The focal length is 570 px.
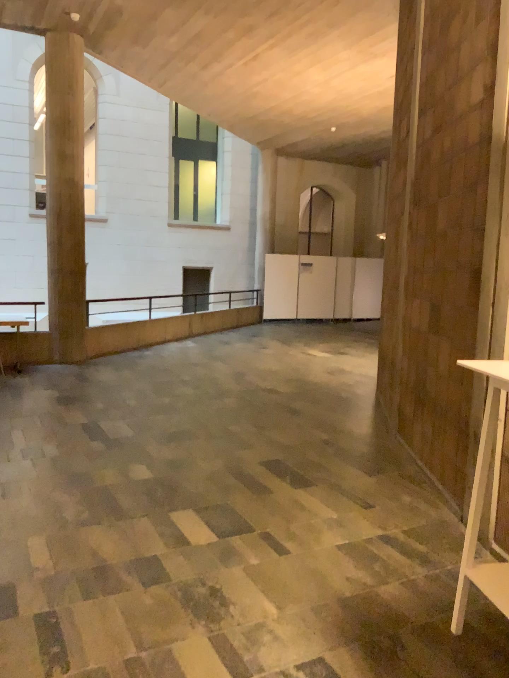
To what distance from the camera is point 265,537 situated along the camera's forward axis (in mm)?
3258

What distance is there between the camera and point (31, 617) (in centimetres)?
245

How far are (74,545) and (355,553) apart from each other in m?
1.53

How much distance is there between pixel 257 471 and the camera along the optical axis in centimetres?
427

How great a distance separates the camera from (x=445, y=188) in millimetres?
4020

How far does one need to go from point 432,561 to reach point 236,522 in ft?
3.74

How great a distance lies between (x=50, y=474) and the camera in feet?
13.4

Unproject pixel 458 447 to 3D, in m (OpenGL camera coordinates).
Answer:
(1.26, -0.69, -3.53)

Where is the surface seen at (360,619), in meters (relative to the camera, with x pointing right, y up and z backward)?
(0.46, -1.25, -2.51)

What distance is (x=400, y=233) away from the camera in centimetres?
498

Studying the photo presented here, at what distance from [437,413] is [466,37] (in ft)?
8.24

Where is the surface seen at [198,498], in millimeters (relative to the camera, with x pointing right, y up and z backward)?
(-377, -1069, -3768)

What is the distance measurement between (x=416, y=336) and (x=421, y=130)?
5.48ft

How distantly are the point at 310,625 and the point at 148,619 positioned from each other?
0.70 metres

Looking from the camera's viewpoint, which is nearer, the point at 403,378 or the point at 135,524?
the point at 135,524

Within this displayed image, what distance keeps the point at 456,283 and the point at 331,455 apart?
1.76 m

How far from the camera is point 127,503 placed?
364cm

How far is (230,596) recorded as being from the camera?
2658 millimetres

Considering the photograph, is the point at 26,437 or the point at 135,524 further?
the point at 26,437

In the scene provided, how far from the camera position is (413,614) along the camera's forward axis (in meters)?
2.56
